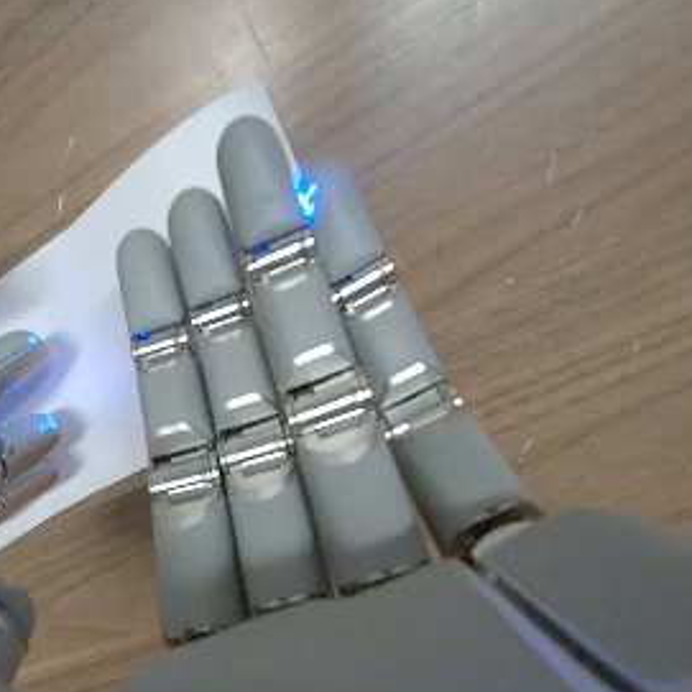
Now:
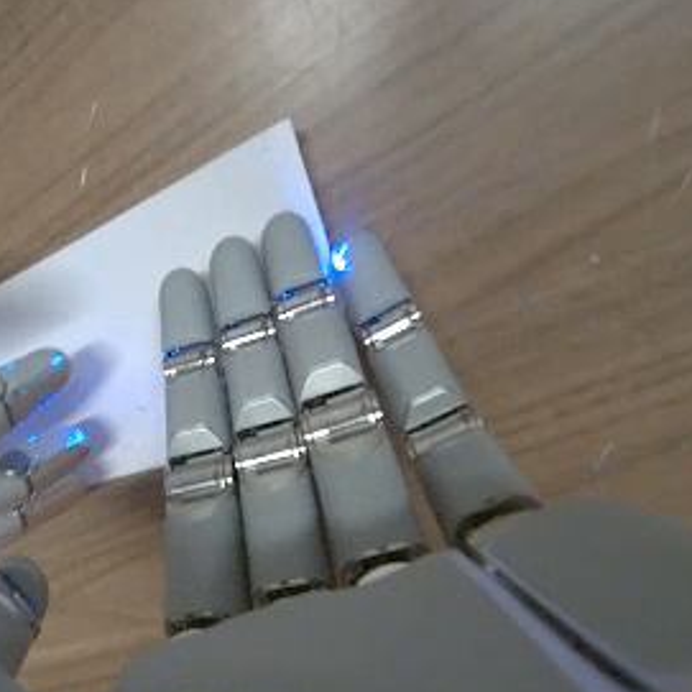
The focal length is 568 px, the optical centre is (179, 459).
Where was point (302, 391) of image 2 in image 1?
[285, 378]
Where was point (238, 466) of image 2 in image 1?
[224, 461]
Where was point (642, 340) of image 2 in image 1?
[551, 349]
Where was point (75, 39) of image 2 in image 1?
[54, 80]
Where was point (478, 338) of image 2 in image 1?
hidden
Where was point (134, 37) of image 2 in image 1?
[110, 80]
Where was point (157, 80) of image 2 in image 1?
[131, 119]
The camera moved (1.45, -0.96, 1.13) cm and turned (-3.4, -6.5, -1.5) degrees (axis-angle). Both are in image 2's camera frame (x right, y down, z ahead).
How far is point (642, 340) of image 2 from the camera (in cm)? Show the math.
Same point in image 1: (551, 349)
Lens distortion: small, but non-square pixels can throw off triangulation
Depth: about 15.5 cm
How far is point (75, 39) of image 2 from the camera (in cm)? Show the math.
Same point in image 1: (54, 80)
Lens distortion: small, but non-square pixels can throw off triangulation
Depth: about 17.0 cm
